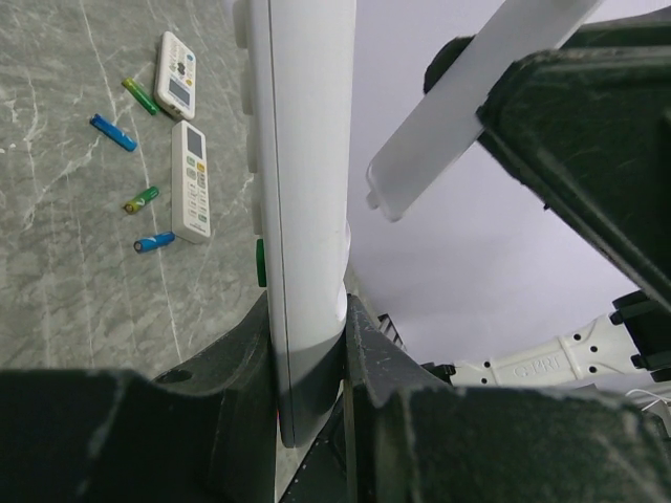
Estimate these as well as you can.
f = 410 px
point x=572, y=192 depth from viewpoint:
3.3 in
distance camera to point x=342, y=303:
4.1 in
sensor-to-point x=158, y=298 distance:
14.1 in
camera-to-point x=471, y=358 distance:
31.8 in
distance from camera to point x=605, y=300:
28.1 in
